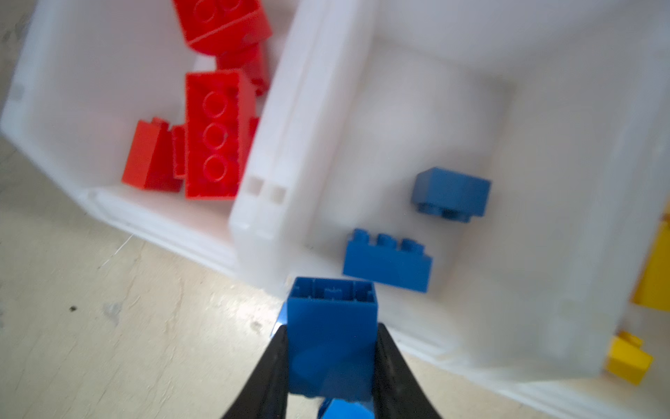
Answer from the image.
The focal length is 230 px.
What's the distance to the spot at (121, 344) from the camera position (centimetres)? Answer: about 18.5 cm
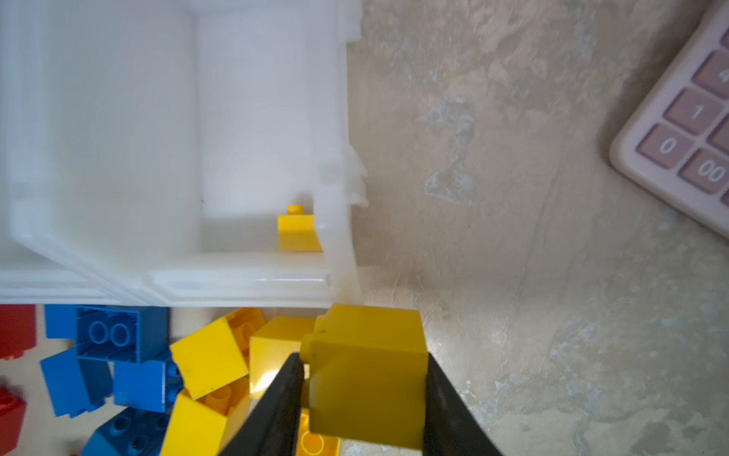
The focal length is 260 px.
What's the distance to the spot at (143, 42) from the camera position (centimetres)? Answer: about 13.7 cm
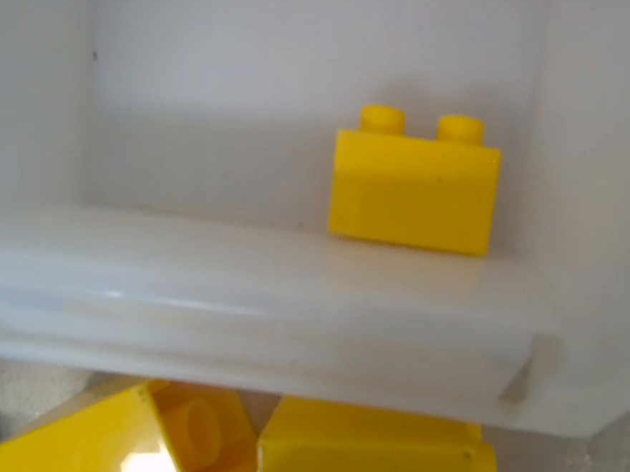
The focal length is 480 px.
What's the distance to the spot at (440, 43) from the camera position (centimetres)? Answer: about 10.2 cm
